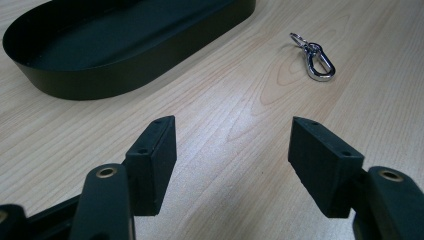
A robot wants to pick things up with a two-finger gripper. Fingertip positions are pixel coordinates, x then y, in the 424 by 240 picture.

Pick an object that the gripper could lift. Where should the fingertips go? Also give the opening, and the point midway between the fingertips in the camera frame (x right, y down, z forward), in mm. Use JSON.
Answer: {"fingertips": [[285, 60], [332, 47]], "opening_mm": 55, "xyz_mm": [96, -65, 213]}

